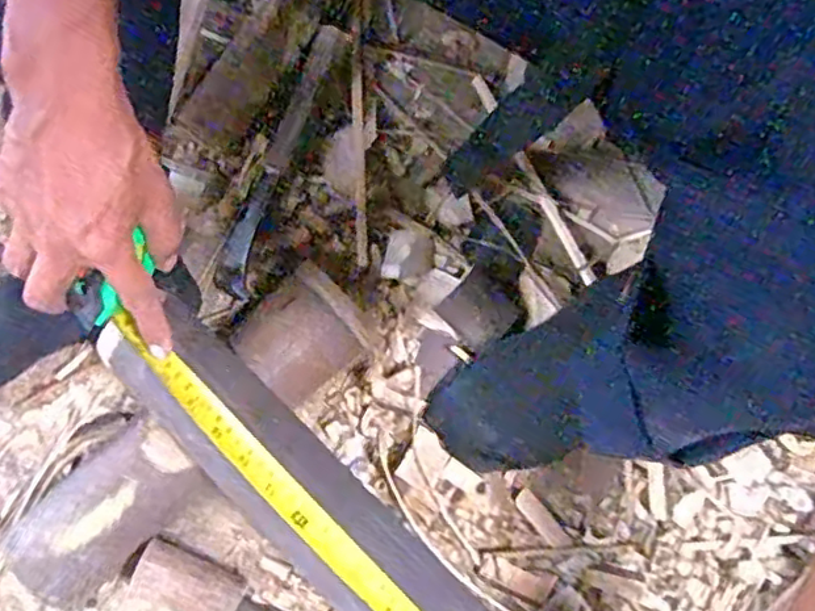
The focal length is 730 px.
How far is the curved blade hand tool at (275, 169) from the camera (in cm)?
62.3
